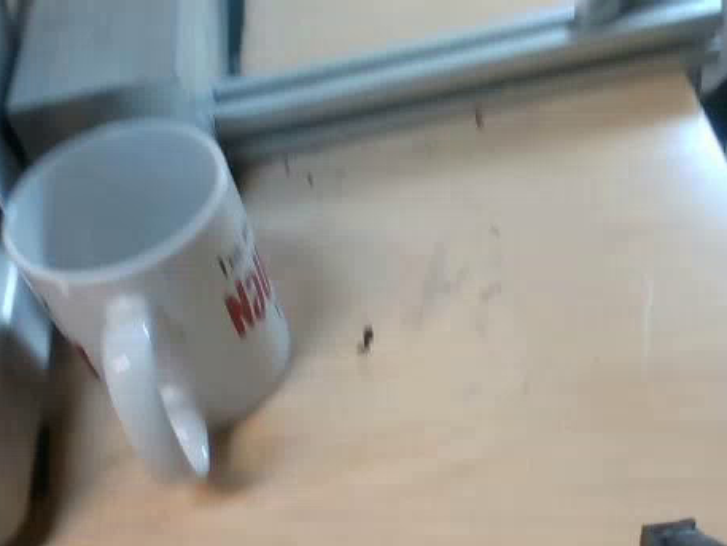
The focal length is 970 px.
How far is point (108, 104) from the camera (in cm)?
40.7
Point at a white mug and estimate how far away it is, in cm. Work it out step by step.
Position in the image: (126, 231)
Opposite edges: (74, 138), (249, 410)
Size in the image = √((249 - 74)² + (410 - 138)²) = 323 px
Physical size ≈ 12.0 cm
Depth = focal length × physical size / size in the image = 970 × 12.0 / 323 = 36.0 cm
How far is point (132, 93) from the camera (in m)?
0.405
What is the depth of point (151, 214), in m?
0.379
